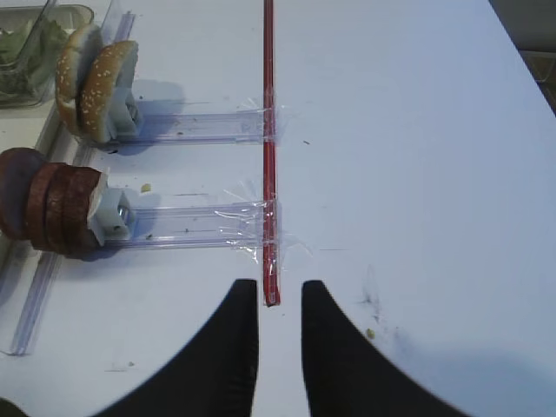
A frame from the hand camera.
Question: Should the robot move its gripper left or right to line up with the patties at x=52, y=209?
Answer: Left.

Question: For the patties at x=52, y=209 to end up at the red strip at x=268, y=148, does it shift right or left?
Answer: Right.

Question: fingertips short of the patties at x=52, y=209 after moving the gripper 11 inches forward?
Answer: No.

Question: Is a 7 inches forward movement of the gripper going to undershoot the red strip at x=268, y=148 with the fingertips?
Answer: Yes.

